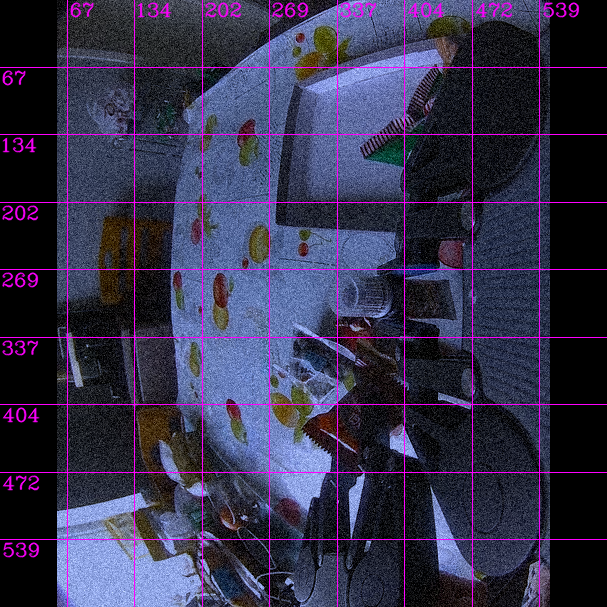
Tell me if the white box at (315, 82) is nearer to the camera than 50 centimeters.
Yes
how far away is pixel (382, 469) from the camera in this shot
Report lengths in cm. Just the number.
12
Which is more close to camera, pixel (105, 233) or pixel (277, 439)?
pixel (277, 439)
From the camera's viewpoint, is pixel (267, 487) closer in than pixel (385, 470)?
No
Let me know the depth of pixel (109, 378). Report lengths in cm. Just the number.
108
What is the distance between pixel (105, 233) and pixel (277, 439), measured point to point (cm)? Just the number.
125
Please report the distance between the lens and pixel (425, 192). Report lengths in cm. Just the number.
8
